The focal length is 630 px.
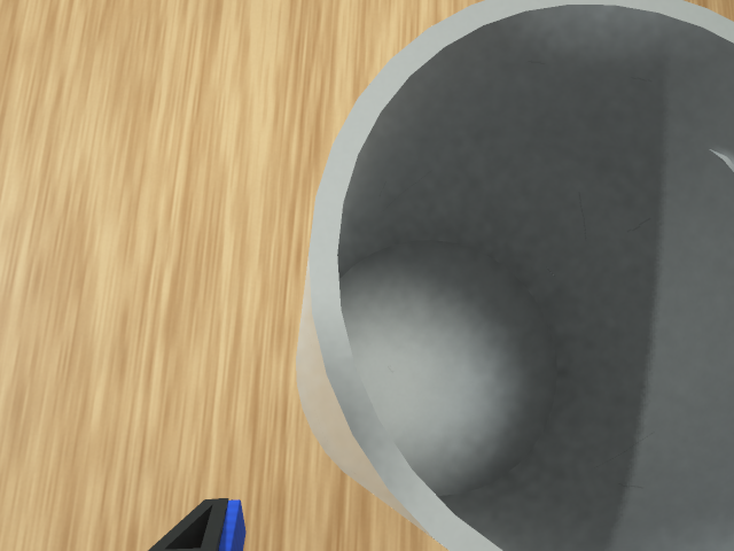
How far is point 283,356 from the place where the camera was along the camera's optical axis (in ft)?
0.544

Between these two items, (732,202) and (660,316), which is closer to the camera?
(732,202)

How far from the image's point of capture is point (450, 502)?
0.474 ft

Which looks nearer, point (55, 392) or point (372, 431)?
point (372, 431)

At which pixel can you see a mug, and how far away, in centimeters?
[535,280], 16.8 centimeters

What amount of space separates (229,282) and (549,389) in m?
0.090

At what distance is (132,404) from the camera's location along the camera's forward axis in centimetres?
15.8

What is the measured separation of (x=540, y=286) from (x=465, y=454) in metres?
0.048

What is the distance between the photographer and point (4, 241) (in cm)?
16.4

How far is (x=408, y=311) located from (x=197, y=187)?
0.067 metres

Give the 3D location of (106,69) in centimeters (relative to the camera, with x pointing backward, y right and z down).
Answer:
(-17.9, -7.4, -5.8)

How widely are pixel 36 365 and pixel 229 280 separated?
52mm

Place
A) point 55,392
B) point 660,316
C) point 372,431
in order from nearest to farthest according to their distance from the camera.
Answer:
point 372,431 < point 660,316 < point 55,392

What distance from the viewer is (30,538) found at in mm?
149

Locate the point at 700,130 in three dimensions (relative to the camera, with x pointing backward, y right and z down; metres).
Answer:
(-0.094, 0.049, -0.022)

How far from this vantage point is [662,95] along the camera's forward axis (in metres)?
0.092

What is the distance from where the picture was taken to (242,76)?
0.183 meters

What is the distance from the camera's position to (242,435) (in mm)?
160
